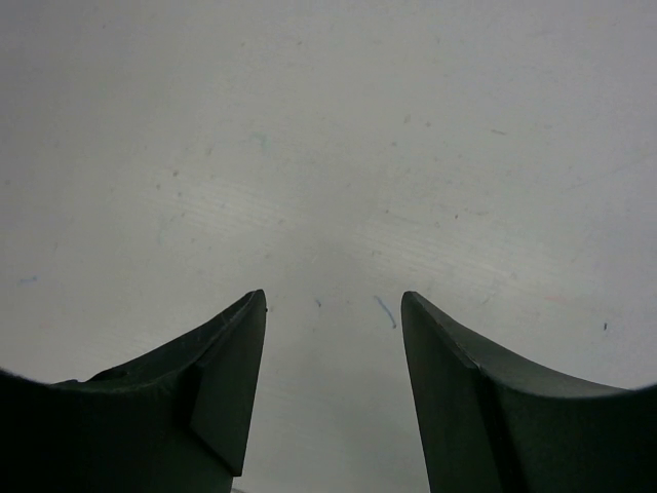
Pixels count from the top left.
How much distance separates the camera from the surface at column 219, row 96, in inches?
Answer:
11.7in from the camera.
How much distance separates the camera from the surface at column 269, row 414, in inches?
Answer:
10.1in from the camera.
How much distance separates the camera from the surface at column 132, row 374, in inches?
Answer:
2.9in from the camera.
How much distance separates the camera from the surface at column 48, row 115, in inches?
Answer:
12.1in from the camera.
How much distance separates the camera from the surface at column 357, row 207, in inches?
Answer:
10.8in from the camera.
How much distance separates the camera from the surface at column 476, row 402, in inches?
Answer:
2.8in from the camera.
